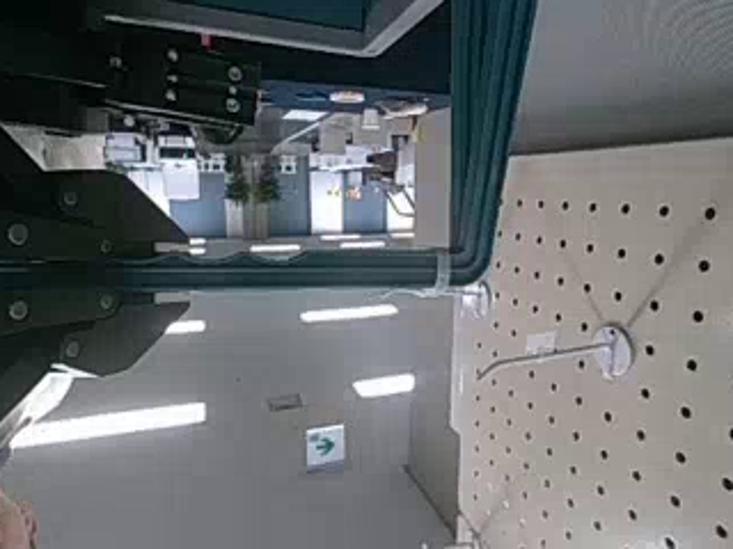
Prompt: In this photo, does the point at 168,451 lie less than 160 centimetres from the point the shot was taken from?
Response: no

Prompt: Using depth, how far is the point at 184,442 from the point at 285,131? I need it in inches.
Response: Roughly 168.1 inches in a straight line.

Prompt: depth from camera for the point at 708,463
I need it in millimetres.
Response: Somewhere near 264 millimetres.

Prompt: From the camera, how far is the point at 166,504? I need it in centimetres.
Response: Its depth is about 279.9 centimetres.

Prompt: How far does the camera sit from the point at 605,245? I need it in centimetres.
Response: I'd estimate 32.9 centimetres.

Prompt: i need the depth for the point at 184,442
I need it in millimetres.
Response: Its depth is about 3233 millimetres.

